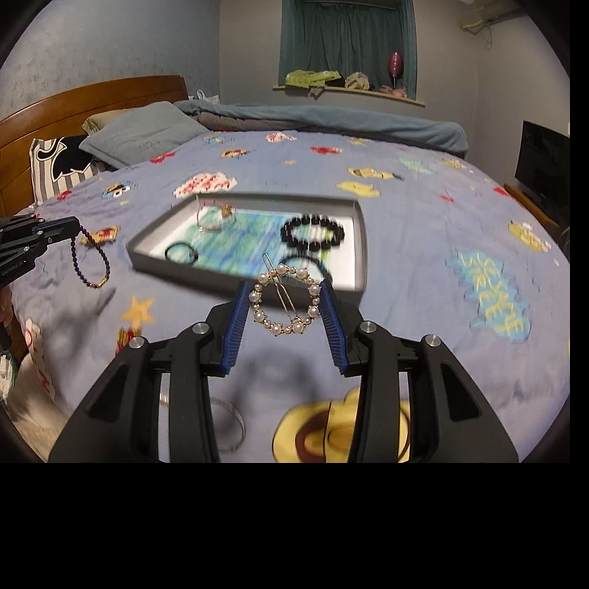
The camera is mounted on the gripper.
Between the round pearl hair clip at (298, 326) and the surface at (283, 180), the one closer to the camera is the round pearl hair clip at (298, 326).
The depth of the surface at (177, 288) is 22.5 cm.
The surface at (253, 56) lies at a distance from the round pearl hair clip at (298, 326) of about 264.3 cm.
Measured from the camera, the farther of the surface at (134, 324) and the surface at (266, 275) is the surface at (134, 324).
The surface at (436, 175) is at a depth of 55.3 cm.
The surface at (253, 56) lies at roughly 181.6 cm from the camera.
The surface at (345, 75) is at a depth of 207.1 cm.
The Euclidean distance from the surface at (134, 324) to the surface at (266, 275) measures 17.9 cm.
